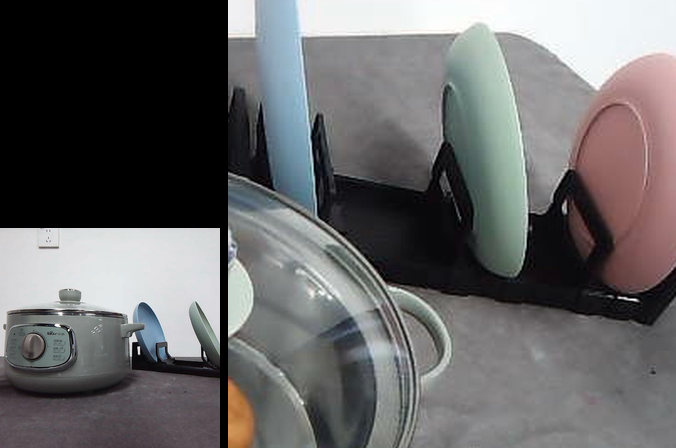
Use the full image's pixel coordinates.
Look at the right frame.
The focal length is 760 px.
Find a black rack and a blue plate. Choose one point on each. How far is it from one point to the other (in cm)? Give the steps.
Black rack: at (408, 229), depth: about 68.4 cm
Blue plate: at (282, 76), depth: about 47.2 cm
Offset in the image plane: about 10.3 cm
Depth offset = 68.4 - 47.2 = 21.2 cm
Distance = sqrt(offset in the image plane^2 + depth offset^2) = sqrt(10.3^2 + 21.2^2) = 23.6 cm
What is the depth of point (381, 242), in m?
0.657
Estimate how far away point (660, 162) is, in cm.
57.5
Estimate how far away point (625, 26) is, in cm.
129.8
